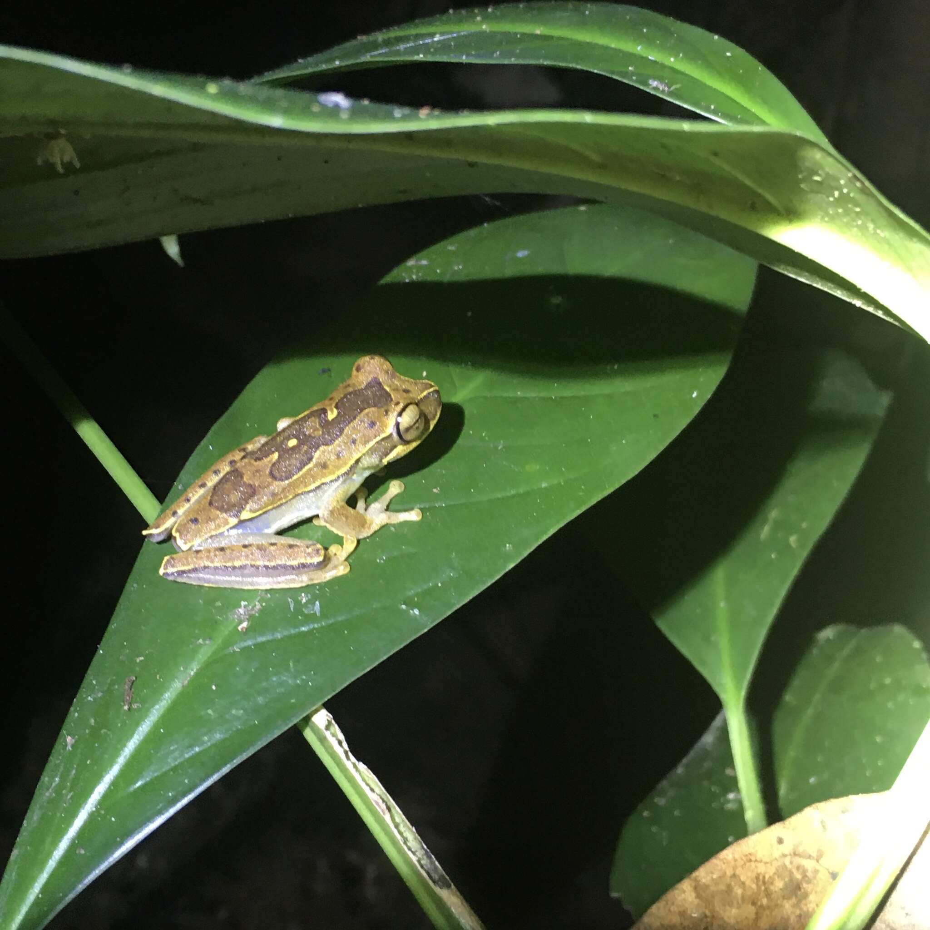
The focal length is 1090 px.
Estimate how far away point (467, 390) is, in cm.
12.8
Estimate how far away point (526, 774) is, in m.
0.178
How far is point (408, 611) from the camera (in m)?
0.114
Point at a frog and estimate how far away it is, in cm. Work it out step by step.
Position in the image: (299, 488)
Edges: (170, 580), (435, 388)
Size in pixels = √((435 − 170)² + (580 − 388)²) = 327 px
Actual size ≈ 4.1 cm
Distance from the camera = focal length × actual size / size in pixels = 1090 × 4.1 / 327 = 13.7 cm
